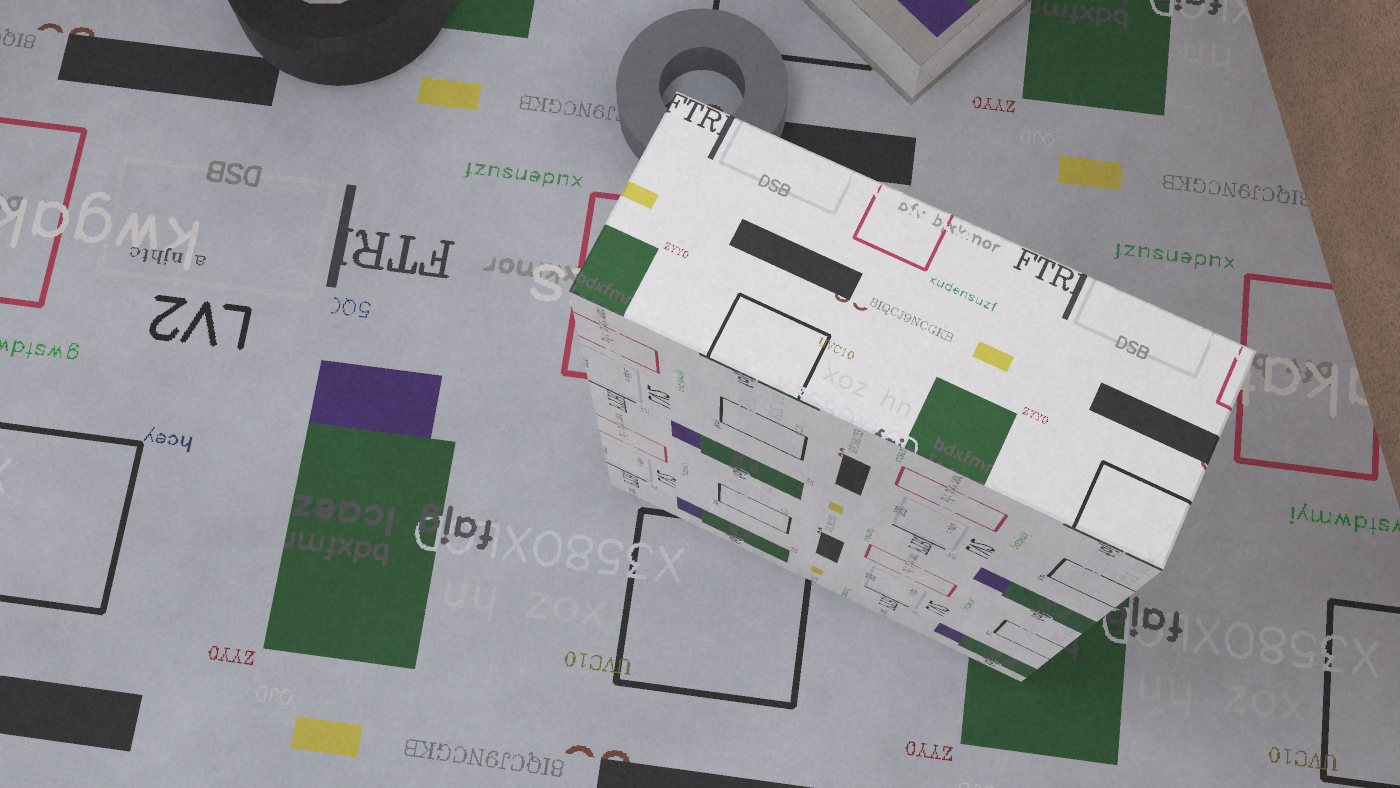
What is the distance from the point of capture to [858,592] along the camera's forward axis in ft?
2.061

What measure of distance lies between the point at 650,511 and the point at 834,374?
0.216 metres

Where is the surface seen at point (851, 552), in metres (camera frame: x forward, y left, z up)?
(0.577, -0.048, -0.050)

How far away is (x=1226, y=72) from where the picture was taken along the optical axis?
0.703 meters

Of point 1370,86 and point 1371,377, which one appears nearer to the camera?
point 1370,86

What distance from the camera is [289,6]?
0.674 meters

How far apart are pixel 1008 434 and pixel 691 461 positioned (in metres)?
0.142

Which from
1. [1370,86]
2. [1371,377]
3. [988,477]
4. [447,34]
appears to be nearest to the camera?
[988,477]

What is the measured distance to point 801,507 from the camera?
553mm

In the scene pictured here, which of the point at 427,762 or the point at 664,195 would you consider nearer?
the point at 664,195

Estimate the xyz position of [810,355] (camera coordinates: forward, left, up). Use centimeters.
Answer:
(45.3, -2.7, 0.9)

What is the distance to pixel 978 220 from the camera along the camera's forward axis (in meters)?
0.687

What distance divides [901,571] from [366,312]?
231mm

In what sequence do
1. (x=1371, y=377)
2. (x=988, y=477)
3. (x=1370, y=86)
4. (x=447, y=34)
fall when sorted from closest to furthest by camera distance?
(x=988, y=477) < (x=1370, y=86) < (x=1371, y=377) < (x=447, y=34)

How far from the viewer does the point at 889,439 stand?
44.7 cm

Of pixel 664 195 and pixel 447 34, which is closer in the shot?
pixel 664 195

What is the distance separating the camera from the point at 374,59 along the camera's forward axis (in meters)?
0.685

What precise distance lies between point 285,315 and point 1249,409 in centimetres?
35.3

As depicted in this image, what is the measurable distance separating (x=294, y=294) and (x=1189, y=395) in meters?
0.356

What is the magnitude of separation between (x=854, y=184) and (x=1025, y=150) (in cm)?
24.7

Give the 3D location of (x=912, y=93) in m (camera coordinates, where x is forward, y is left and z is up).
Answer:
(0.696, -0.080, 0.114)

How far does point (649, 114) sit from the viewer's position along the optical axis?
2.226ft

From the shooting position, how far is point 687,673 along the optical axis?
0.640 meters
